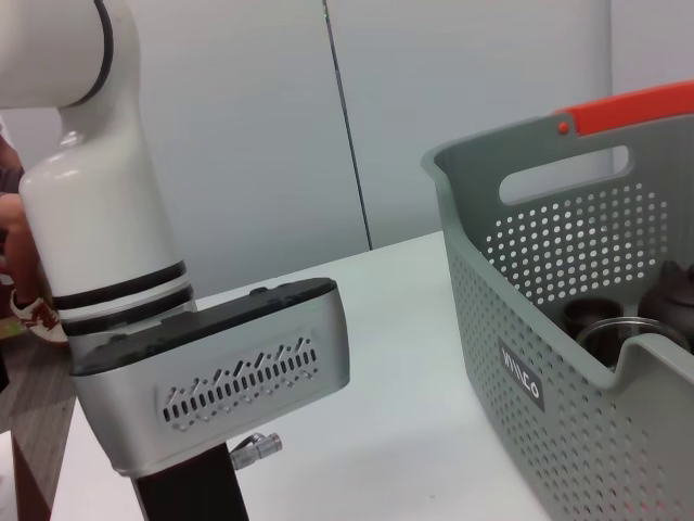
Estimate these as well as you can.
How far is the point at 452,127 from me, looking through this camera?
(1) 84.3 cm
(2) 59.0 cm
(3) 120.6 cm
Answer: 1
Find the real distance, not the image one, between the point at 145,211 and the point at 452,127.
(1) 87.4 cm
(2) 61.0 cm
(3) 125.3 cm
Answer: 2
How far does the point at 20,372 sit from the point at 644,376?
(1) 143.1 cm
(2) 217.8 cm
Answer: 2
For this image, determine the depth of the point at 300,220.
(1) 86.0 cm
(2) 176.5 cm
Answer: 1
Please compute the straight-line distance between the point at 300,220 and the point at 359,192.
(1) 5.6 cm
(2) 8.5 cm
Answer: 2
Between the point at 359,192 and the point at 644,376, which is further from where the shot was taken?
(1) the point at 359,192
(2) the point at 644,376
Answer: 1
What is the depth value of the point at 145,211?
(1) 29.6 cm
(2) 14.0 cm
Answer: 1
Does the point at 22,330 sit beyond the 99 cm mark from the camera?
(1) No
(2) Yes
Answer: 2
